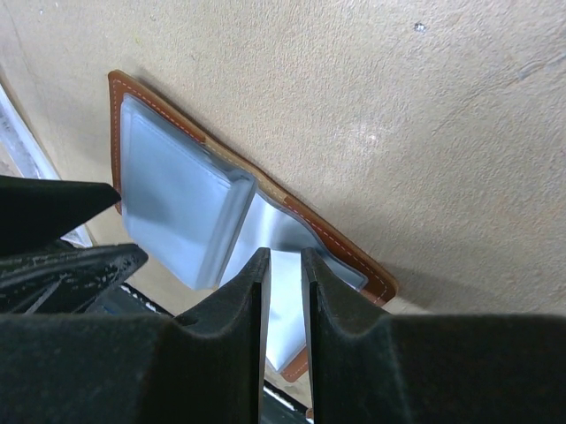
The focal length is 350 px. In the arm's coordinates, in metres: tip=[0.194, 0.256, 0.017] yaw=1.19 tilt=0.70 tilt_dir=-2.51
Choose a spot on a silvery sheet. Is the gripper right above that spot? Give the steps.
Silvery sheet: pixel (283, 309)
Spot straight below the gripper: (292, 248)
Gap right in the image ≈ -0.005 m
Gap up in the image ≈ -0.040 m
Image right, in the arm's axes = (cos(yaw), sin(yaw)) = (cos(1.19), sin(1.19)) = (0.372, 0.928)
Image up, in the arm's axes = (-sin(yaw), cos(yaw)) = (-0.928, 0.372)
Move = gap right * image right + gap up * image up = -0.005 * (0.372, 0.928) + (-0.040) * (-0.928, 0.372) = (0.035, -0.020) m
New position = tip + move = (0.194, 0.256) + (0.035, -0.020) = (0.229, 0.236) m
Length of the move = sqrt(0.035^2 + (-0.020)^2) = 0.040 m
Lined up (within 0.02 m)? 0.040 >= 0.02, so no
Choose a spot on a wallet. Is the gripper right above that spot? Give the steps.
Wallet: pixel (363, 269)
Spot straight below the gripper: (292, 248)
Gap right in the image ≈ 0.032 m
Gap up in the image ≈ 0.000 m
Image right, in the arm's axes = (cos(yaw), sin(yaw)) = (cos(1.19), sin(1.19)) = (0.372, 0.928)
Image up, in the arm's axes = (-sin(yaw), cos(yaw)) = (-0.928, 0.372)
Move = gap right * image right + gap up * image up = 0.032 * (0.372, 0.928) + 0.000 * (-0.928, 0.372) = (0.012, 0.030) m
New position = tip + move = (0.194, 0.256) + (0.012, 0.030) = (0.206, 0.286) m
Length of the move = sqrt(0.012^2 + 0.030^2) = 0.032 m
Lined up (within 0.02 m)? 0.032 >= 0.02, so no
